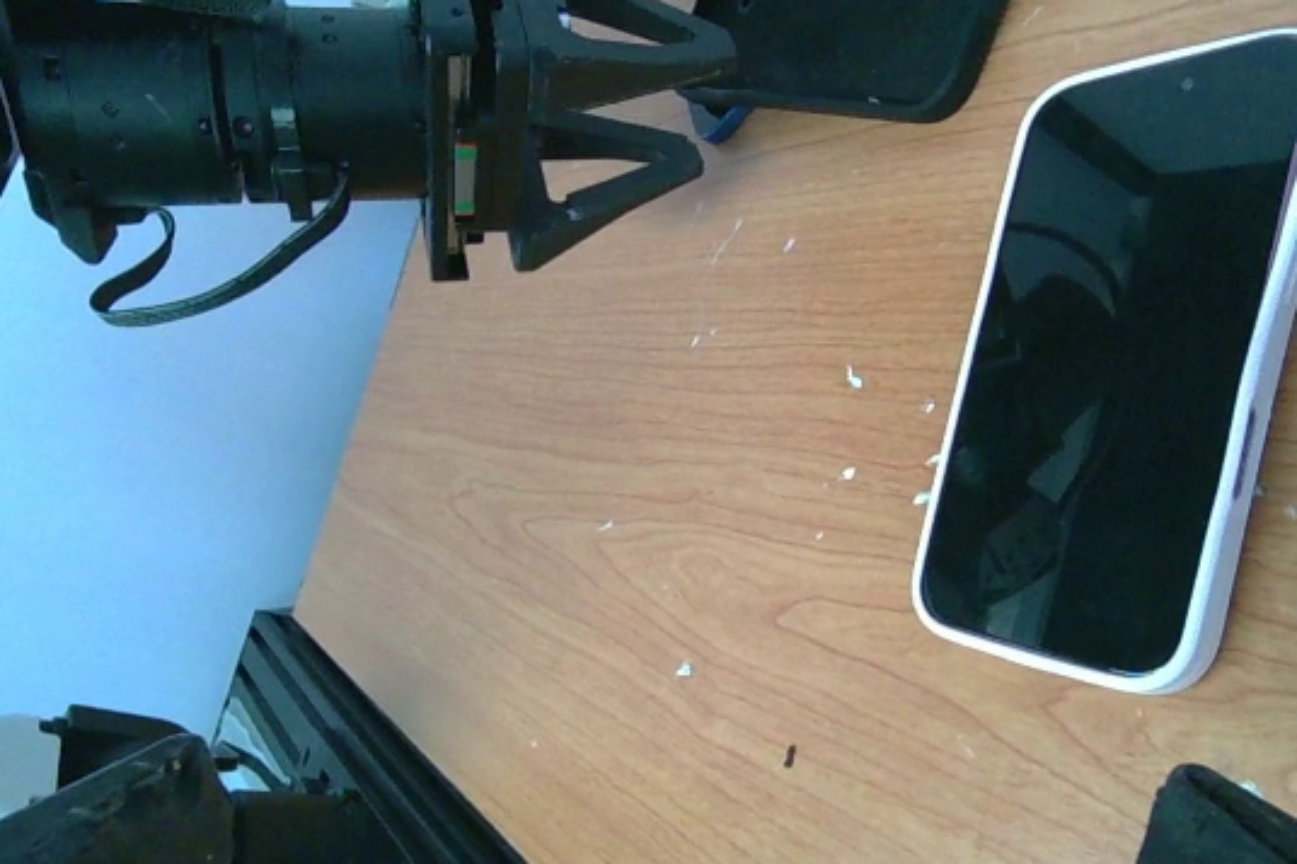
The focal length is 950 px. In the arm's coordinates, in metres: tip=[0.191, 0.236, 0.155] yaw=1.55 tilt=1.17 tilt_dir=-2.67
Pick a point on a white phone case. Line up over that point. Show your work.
White phone case: pixel (1191, 659)
Going straight down, the gripper lands at: (1268, 856)
Error right in the picture ≈ -0.001 m
Error up in the picture ≈ 0.037 m
Picture right, in the arm's axes = (cos(yaw), sin(yaw)) = (cos(1.55), sin(1.55)) = (0.021, 1.000)
Picture up, in the arm's axes = (-sin(yaw), cos(yaw)) = (-1.000, 0.021)
Move = error right × picture right + error up × picture up = -0.001 × (0.021, 1.000) + 0.037 × (-1.000, 0.021) = (-0.037, 0.000) m
Target = tip + move = (0.191, 0.236) + (-0.037, 0.000) = (0.154, 0.236) m
Distance to move = √((-0.037)² + 0.000²) = 0.037 m
Lined up before the move (within 0.02 m)? 0.037 ≥ 0.02, so no
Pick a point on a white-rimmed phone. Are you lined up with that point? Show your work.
White-rimmed phone: pixel (1165, 187)
Going straight down, the gripper lands at: (1268, 856)
Error right in the picture ≈ 0.022 m, ignoring height (the point only appears left of the landing spot because of the viewpoint)
Error up in the picture ≈ 0.142 m
Picture right, in the arm's axes = (cos(yaw), sin(yaw)) = (cos(1.55), sin(1.55)) = (0.021, 1.000)
Picture up, in the arm's axes = (-sin(yaw), cos(yaw)) = (-1.000, 0.021)
Move = error right × picture right + error up × picture up = 0.022 × (0.021, 1.000) + 0.142 × (-1.000, 0.021) = (-0.142, 0.025) m
Target = tip + move = (0.191, 0.236) + (-0.142, 0.025) = (0.049, 0.261) m
Distance to move = √((-0.142)² + 0.025²) = 0.144 m
Lined up (within 0.02 m)? 0.144 ≥ 0.02, so no
